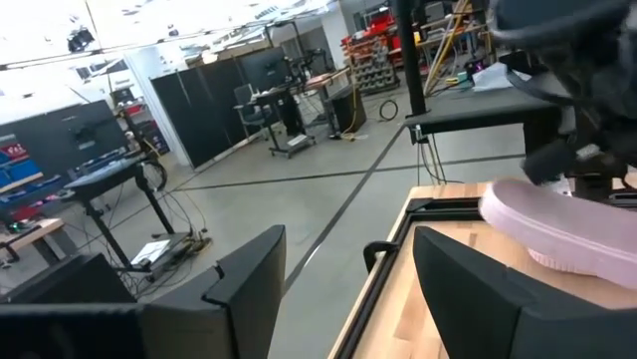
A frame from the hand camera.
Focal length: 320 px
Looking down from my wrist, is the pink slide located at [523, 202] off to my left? No.
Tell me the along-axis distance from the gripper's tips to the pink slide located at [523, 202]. Approx. 172 millimetres.
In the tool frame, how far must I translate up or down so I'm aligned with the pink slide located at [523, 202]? Down by 62 millimetres.
